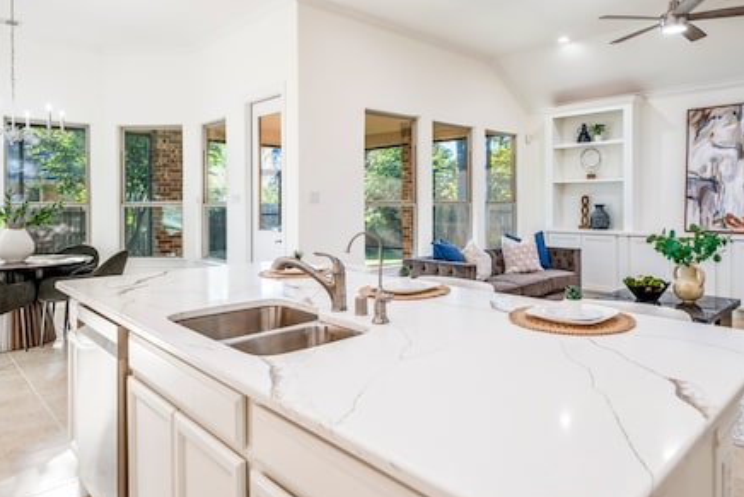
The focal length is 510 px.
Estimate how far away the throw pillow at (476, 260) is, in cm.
496.1
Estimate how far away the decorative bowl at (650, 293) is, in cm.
358.6
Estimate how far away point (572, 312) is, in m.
1.64
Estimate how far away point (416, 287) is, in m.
2.16
